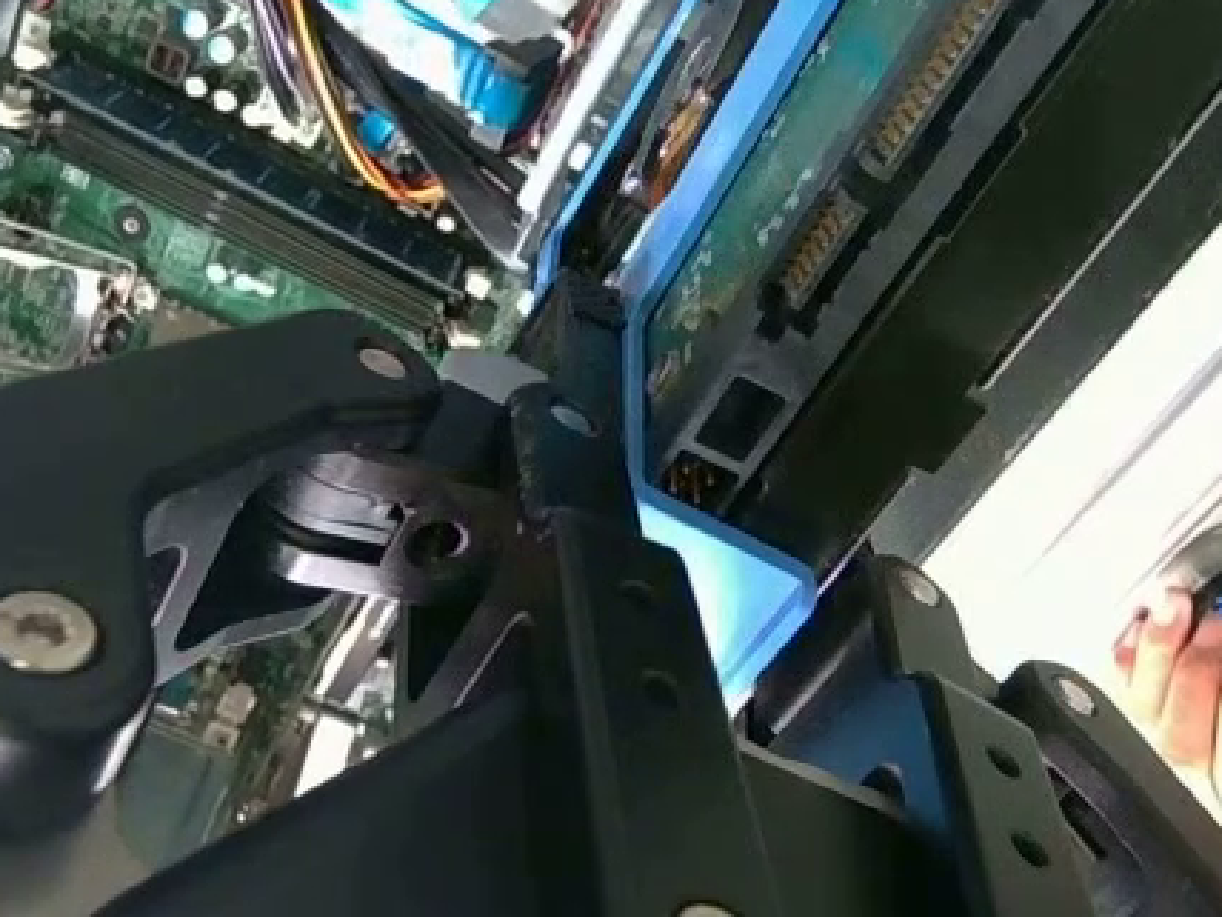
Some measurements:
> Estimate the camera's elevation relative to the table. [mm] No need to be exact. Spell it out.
three hundred fifty-eight millimetres
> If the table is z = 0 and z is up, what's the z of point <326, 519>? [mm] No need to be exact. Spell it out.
two hundred seventy-three millimetres
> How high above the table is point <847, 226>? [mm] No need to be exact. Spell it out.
two hundred thirty-nine millimetres
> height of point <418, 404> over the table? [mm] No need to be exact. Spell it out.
two hundred sixty-five millimetres
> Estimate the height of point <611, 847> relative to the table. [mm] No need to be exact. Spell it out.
three hundred fourteen millimetres
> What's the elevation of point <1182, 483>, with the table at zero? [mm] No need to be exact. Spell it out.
zero millimetres
